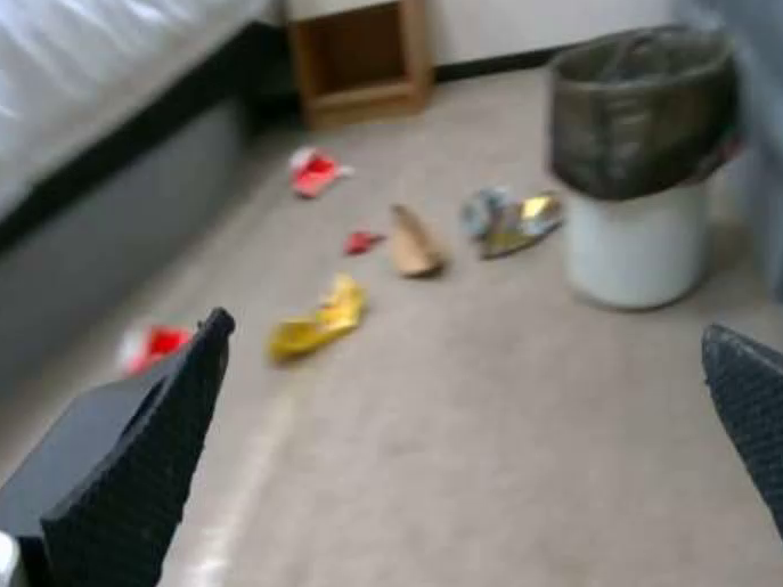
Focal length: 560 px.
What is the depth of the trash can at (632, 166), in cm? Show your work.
Real span ≈ 22.1 cm
Endpoints: (552, 166), (716, 166)
Apparent span = 716 − 552 = 164 px
Distance = focal length × real span / apparent span = 560 × 22.1 / 164 = 75.5 cm
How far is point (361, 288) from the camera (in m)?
1.04
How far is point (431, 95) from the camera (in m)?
1.95
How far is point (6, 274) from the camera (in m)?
0.96
